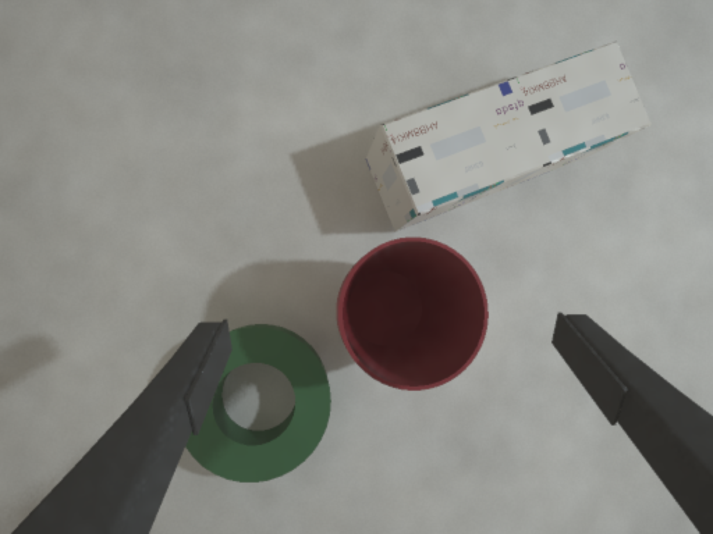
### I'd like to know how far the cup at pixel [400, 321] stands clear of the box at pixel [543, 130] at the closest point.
1.1 centimeters

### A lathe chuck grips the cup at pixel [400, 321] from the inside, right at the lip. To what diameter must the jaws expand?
4.6 centimeters

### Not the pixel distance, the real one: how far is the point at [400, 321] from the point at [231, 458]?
8.7 centimeters

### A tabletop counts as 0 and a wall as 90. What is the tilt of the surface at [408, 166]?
1°

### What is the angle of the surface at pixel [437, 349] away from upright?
6°

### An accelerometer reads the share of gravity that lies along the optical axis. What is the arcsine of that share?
83°

